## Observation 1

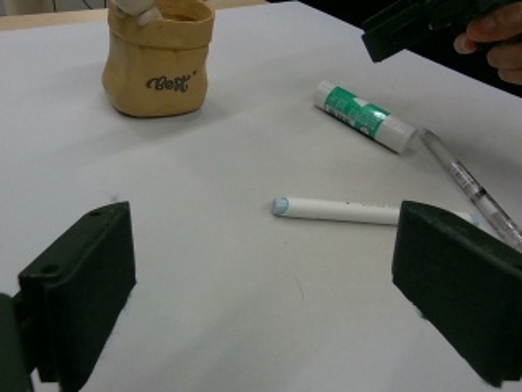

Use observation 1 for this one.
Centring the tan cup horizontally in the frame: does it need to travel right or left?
Right
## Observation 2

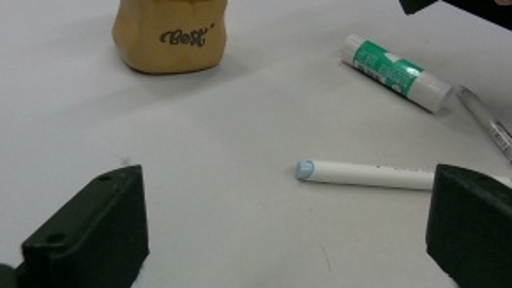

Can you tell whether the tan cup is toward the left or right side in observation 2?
Left
